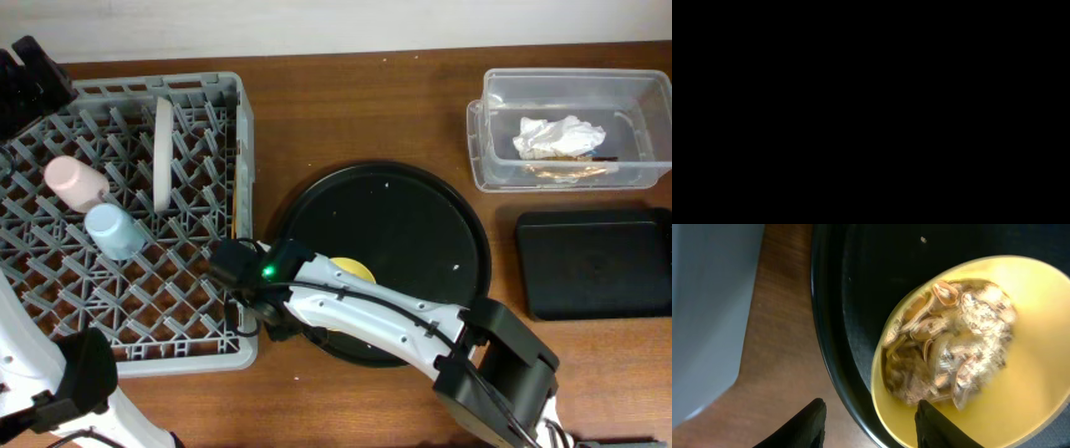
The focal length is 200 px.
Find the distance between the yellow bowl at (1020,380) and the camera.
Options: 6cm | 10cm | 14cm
14cm
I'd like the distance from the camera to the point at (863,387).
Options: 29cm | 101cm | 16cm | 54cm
16cm
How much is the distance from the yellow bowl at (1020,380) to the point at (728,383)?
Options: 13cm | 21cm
21cm
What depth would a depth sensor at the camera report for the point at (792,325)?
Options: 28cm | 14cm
14cm
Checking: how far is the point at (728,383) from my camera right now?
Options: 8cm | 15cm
15cm
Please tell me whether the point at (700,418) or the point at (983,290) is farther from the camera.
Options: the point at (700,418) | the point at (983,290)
the point at (700,418)
